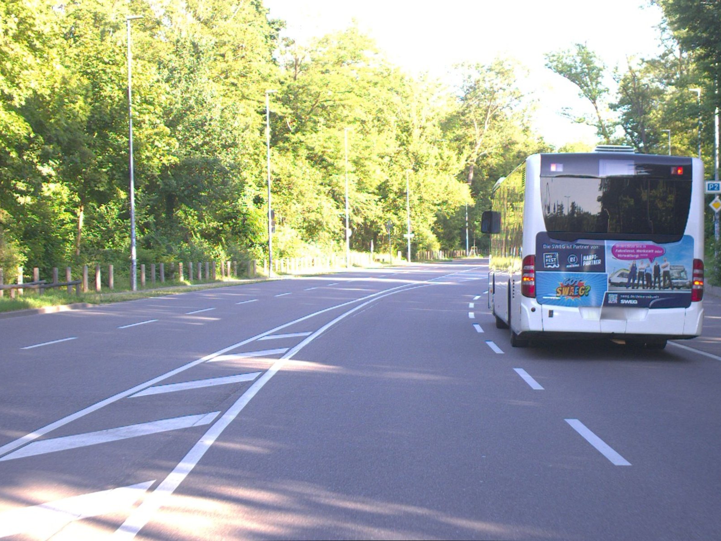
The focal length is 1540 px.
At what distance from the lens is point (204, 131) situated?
71.0 meters

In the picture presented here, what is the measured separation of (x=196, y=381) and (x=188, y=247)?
172 ft

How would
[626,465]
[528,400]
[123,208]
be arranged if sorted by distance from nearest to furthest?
[626,465] → [528,400] → [123,208]

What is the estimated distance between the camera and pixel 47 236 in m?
52.2

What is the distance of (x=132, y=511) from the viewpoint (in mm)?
9265

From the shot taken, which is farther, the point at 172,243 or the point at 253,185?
the point at 253,185

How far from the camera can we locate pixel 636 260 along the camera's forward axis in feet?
67.4

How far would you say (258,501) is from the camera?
971 cm

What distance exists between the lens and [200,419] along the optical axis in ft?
47.1

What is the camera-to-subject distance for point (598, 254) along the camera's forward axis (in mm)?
20574

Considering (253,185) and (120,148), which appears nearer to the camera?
(120,148)

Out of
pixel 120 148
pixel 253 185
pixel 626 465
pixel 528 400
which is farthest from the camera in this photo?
pixel 253 185

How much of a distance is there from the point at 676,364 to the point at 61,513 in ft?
46.0

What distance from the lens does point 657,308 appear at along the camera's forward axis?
809 inches

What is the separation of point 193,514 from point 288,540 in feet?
3.12

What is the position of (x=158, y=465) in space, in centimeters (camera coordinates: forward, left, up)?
(1133, 148, -142)

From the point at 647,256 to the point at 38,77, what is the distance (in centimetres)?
2309

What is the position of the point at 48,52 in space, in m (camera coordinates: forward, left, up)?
(40.03, 8.07, 5.60)

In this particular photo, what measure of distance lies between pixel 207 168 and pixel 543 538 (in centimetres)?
6519

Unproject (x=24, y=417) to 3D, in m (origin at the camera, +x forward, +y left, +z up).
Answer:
(14.47, 3.14, -1.36)

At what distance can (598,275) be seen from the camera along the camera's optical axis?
20613mm

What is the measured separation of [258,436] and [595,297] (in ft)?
28.0

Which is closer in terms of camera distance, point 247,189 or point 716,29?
point 716,29
